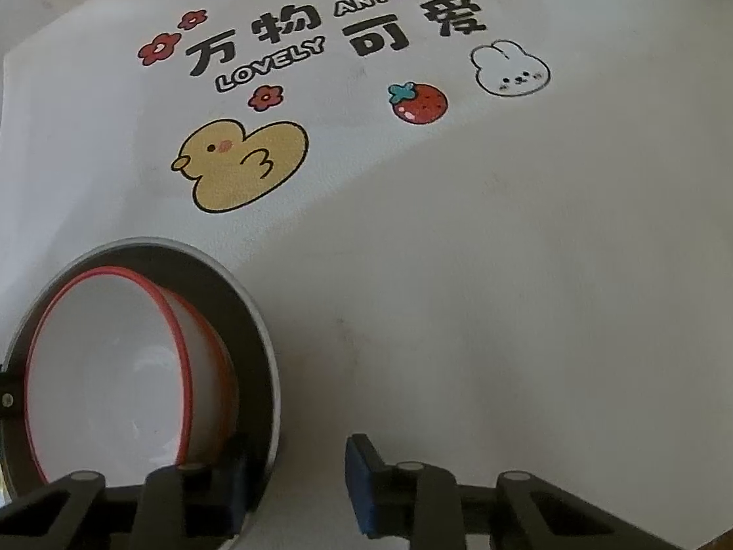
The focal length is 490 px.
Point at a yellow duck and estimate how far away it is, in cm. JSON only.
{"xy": [234, 168], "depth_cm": 23.1}
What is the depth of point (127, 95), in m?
0.27
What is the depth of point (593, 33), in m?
0.20
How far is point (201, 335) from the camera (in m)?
0.13
